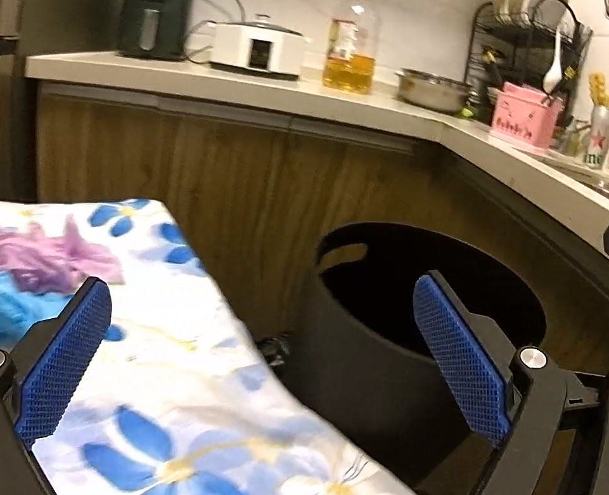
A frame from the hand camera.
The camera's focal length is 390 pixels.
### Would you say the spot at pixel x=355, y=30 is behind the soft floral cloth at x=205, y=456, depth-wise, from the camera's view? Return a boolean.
true

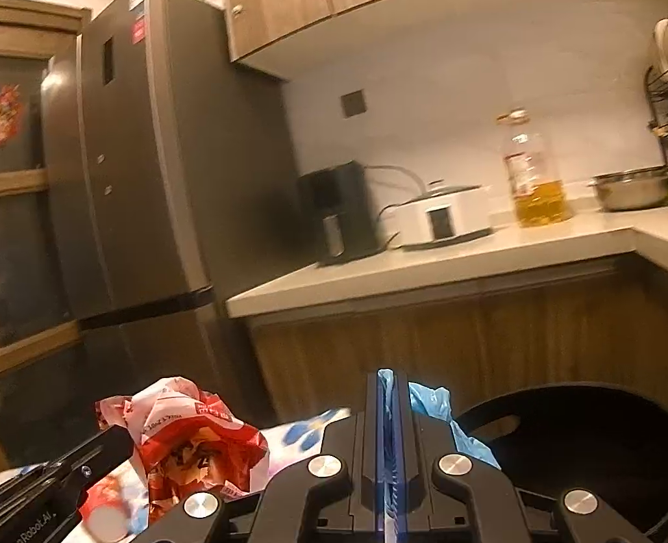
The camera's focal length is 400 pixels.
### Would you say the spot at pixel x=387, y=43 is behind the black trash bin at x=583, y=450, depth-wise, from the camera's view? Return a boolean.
true

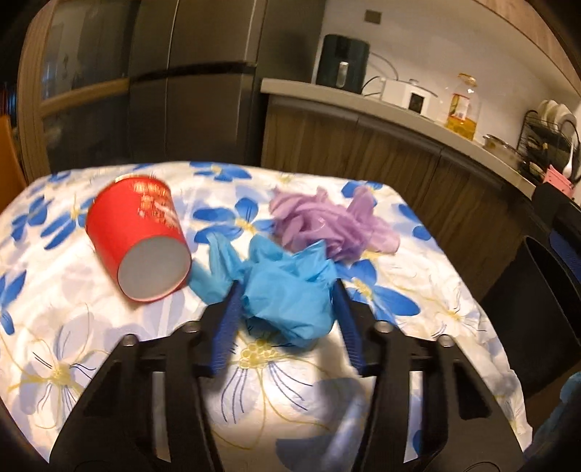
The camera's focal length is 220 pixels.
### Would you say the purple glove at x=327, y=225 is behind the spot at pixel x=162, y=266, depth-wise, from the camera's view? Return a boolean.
true

